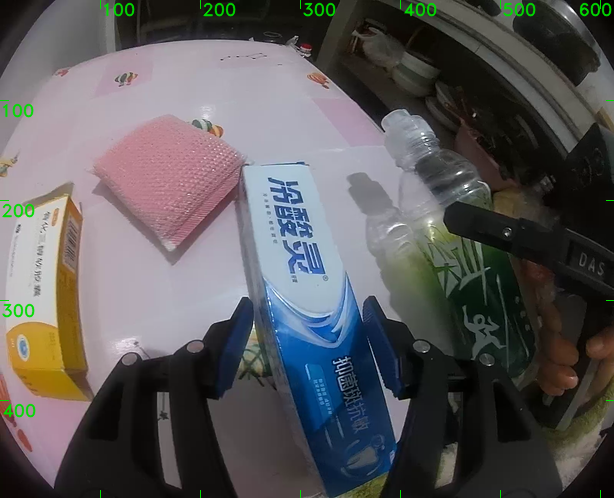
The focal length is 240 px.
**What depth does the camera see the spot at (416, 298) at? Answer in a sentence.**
Seen from the camera, the spot at (416, 298) lies at a depth of 0.171m.

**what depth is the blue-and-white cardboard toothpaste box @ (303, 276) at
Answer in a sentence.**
The estimated depth of the blue-and-white cardboard toothpaste box @ (303, 276) from the camera is 0.115m.

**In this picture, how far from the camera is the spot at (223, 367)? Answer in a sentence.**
The distance from the camera to the spot at (223, 367) is 0.070m.

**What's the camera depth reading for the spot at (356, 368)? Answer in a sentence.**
The photo places the spot at (356, 368) at a depth of 0.098m.

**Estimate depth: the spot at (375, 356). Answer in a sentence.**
From the lens, the spot at (375, 356) is about 0.092m away.

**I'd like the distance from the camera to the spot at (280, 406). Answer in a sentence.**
Along the camera's viewing axis, the spot at (280, 406) is 0.112m out.

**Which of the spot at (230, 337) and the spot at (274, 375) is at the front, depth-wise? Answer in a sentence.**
Comparing the spot at (230, 337) with the spot at (274, 375), the nearer to the camera is the spot at (230, 337).

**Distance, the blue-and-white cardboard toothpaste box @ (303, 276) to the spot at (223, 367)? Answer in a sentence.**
Going straight from the blue-and-white cardboard toothpaste box @ (303, 276) to the spot at (223, 367) covers 0.059m.

